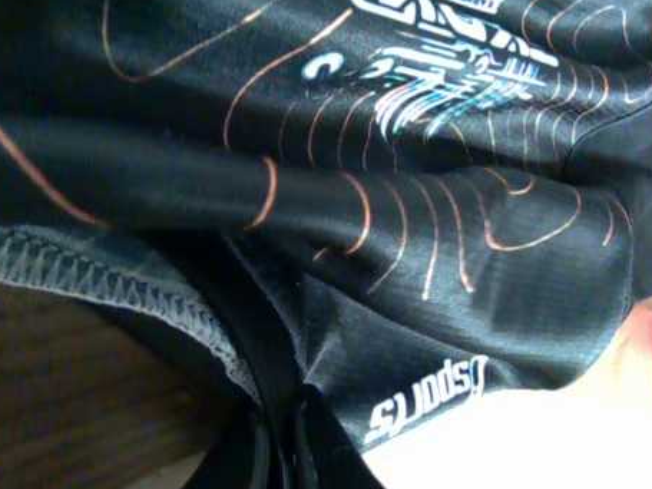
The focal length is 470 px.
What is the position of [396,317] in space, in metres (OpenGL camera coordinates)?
(0.017, -0.018, -0.118)

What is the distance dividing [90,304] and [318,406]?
0.042 metres

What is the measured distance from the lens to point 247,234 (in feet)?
0.303

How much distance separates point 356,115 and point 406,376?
6.6 cm

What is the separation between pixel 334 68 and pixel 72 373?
0.271 feet

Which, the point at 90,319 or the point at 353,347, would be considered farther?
the point at 353,347

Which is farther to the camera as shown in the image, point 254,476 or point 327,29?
point 327,29

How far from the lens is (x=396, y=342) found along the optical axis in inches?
4.67

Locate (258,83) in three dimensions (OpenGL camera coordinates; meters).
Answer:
(-0.014, 0.034, -0.098)

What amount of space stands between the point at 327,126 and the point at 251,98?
0.86 inches

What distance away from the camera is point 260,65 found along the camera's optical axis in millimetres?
96

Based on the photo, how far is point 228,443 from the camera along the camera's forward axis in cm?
6.7

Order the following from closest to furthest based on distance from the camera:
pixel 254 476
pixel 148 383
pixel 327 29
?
pixel 254 476
pixel 148 383
pixel 327 29

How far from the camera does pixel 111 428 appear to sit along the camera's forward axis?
0.249 feet

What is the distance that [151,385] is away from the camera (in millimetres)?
81

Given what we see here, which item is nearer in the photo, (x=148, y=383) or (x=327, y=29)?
(x=148, y=383)

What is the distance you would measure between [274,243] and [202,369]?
0.029 m

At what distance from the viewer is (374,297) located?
0.113m

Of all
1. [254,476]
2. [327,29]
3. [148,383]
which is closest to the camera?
[254,476]

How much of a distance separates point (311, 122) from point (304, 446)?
0.235 feet

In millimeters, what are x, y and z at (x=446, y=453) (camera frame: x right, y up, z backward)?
(38, -68, -154)

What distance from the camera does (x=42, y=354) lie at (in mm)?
68

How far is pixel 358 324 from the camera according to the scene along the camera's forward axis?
0.371 ft
